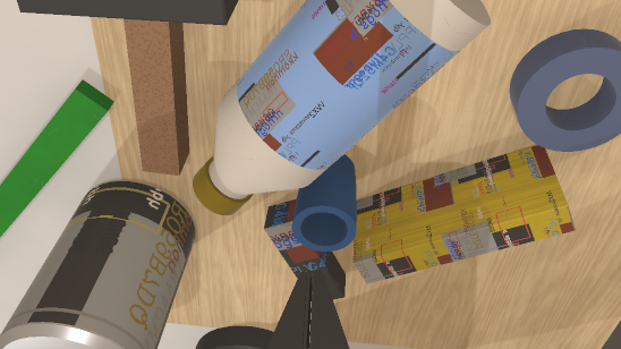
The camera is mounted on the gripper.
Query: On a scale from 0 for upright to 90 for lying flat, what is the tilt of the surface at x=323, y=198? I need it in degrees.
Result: 1
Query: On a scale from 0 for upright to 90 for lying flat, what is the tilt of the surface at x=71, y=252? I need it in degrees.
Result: 0
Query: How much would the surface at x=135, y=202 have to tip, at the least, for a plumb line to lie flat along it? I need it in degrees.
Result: 0
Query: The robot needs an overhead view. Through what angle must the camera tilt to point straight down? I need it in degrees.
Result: 40
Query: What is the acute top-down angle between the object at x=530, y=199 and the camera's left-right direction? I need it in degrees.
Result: 27
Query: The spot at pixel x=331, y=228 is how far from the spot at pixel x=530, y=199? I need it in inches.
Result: 4
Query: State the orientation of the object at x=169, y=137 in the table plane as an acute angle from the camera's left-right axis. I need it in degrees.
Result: 85
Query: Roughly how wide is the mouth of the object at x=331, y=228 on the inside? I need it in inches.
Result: 1
